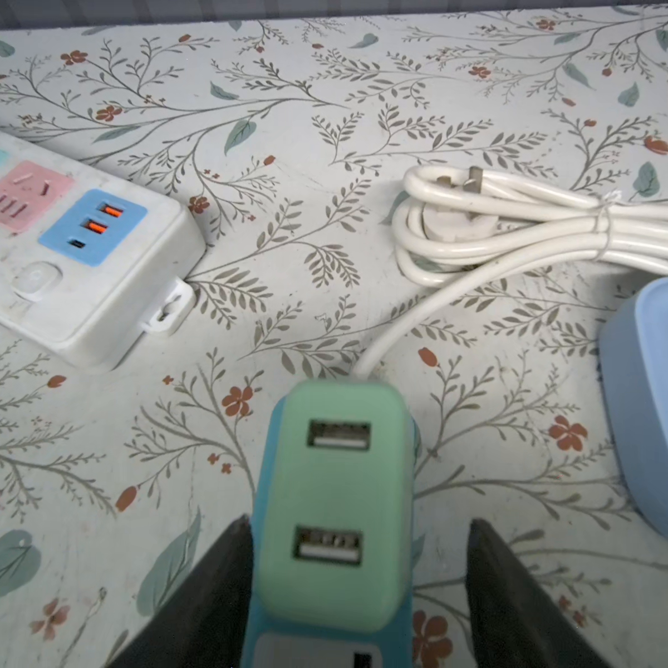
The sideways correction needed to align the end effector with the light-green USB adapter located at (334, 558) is 4 mm left.
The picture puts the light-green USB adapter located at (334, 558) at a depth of 65 mm.
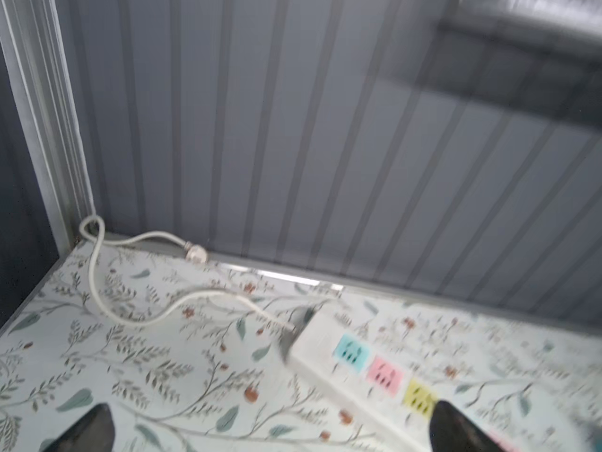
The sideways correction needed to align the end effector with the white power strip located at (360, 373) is 103 mm right.
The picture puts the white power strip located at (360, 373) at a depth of 356 mm.
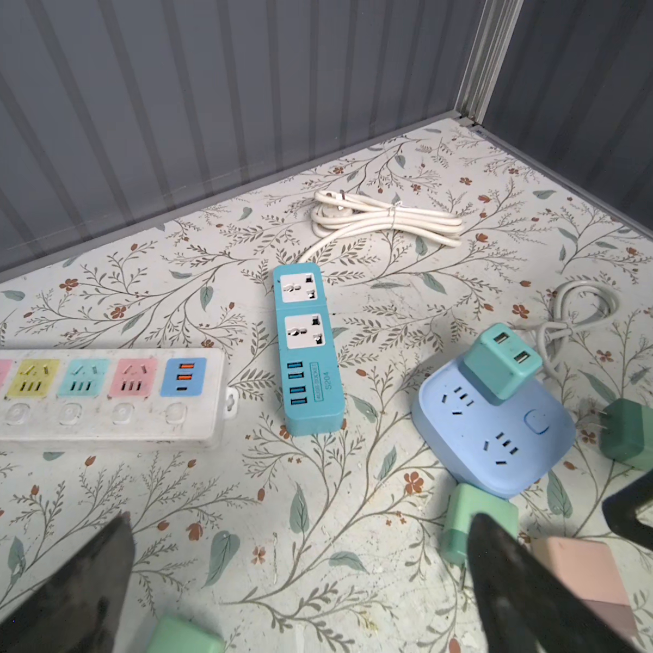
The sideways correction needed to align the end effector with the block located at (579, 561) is 179 mm right.
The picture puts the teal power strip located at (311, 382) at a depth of 300 mm.
